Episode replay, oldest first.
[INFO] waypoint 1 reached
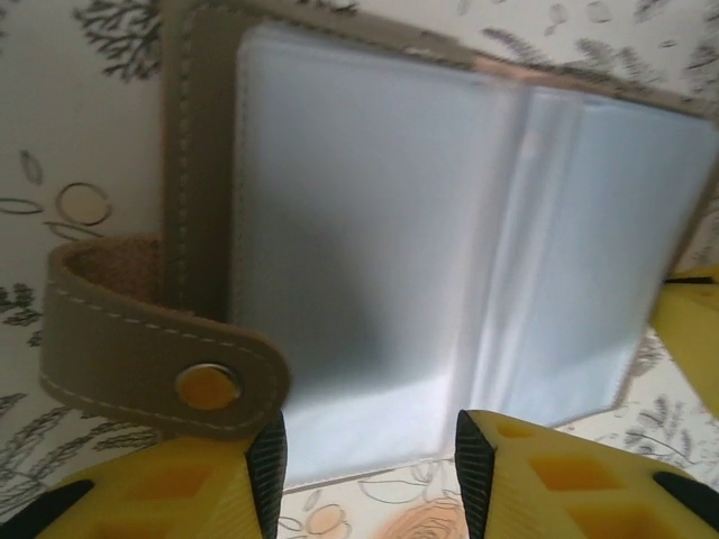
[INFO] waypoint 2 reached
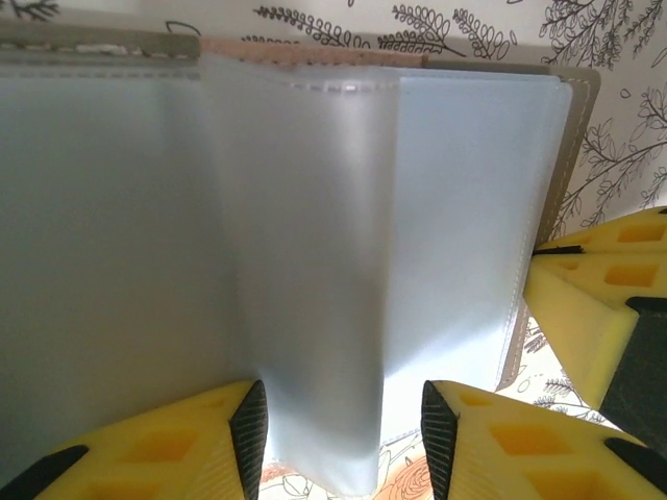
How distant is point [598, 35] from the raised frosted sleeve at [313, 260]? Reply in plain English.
Close to 10.5 cm.
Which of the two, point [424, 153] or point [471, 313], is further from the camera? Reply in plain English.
I'd go with point [471, 313].
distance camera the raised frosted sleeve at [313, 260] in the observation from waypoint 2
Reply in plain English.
The raised frosted sleeve at [313, 260] in the observation from waypoint 2 sits about 7.5 cm away.
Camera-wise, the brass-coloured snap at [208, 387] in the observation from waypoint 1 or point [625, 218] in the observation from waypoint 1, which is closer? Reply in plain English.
The brass-coloured snap at [208, 387] in the observation from waypoint 1 is in front.
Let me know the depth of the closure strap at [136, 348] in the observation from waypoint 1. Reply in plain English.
It's 6.0 cm away.
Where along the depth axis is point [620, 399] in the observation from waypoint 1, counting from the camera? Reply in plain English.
It's 17.0 cm away.
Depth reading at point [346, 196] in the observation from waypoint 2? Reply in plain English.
Roughly 7.2 cm.
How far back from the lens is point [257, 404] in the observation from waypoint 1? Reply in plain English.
Roughly 6.7 cm.
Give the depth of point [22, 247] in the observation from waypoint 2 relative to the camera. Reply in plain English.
Close to 6.1 cm.
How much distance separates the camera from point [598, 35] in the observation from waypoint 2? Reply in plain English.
It's roughly 11.1 cm from the lens.
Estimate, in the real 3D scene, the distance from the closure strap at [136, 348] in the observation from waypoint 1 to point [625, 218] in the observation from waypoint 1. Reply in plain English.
Straight line: 12.1 cm.
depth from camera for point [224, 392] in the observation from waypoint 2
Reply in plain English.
Close to 8.3 cm.
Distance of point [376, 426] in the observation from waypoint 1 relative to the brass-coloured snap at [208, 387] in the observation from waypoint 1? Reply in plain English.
Best guess: 5.1 cm.
